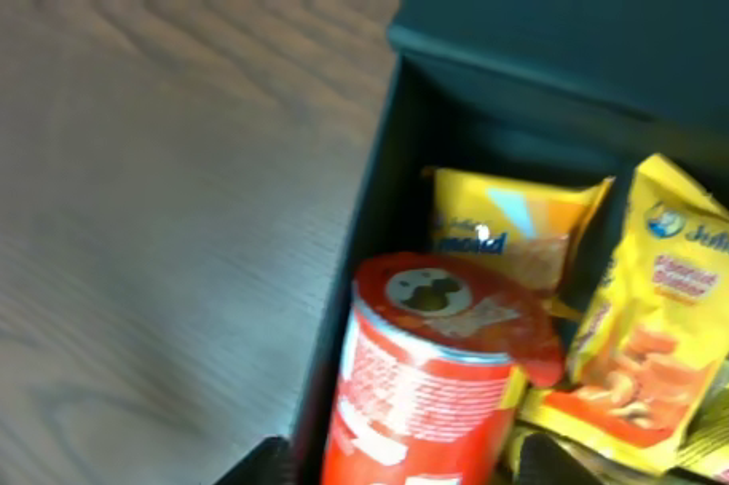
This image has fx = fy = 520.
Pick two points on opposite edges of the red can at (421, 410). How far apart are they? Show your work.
Real span ≈ 6.0 cm
Edges: (336, 396), (507, 426)
Span in pixels = √((507 − 336)² + (426 − 396)²) = 174 px
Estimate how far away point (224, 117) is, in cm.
25.9
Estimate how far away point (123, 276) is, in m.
0.286
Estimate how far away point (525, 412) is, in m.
0.215
